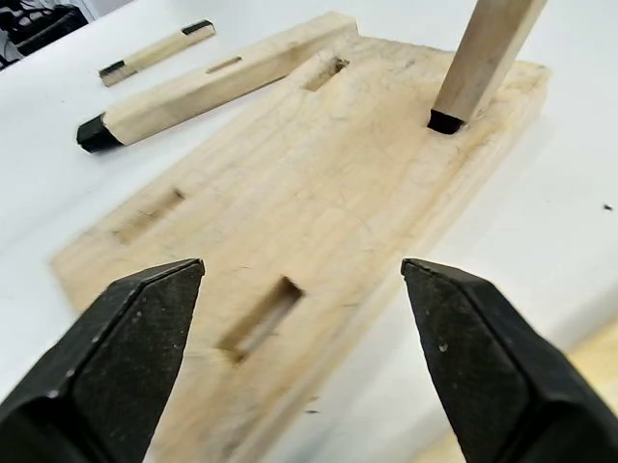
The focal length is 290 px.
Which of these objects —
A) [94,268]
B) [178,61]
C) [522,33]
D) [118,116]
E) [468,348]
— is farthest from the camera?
[178,61]

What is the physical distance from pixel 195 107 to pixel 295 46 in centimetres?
9.8

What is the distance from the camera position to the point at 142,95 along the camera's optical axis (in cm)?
24.8

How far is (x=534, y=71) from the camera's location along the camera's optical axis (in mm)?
159

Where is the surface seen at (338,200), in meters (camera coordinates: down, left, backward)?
(-0.025, -0.016, -0.144)

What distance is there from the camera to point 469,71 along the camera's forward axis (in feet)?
0.44

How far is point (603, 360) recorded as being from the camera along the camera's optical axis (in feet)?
0.33

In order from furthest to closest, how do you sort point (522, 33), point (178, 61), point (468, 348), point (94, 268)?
point (178, 61) → point (94, 268) → point (522, 33) → point (468, 348)

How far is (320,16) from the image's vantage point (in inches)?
10.29

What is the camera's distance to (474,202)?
0.15 metres

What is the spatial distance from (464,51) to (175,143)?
0.680 ft

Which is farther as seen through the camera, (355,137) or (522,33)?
(355,137)

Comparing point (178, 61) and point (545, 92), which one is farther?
point (178, 61)

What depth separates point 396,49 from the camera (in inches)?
7.88

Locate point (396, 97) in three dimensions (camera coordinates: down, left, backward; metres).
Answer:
(-0.091, -0.054, -0.175)

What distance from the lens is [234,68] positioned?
24.6cm

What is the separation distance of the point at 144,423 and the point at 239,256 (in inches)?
3.20

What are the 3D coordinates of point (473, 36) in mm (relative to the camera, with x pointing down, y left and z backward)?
(-92, -73, -126)

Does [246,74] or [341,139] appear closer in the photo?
[341,139]

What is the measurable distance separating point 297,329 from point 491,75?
0.14m

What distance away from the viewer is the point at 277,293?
0.13 m

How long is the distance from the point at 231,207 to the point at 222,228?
0.01 metres

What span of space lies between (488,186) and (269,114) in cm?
13.8
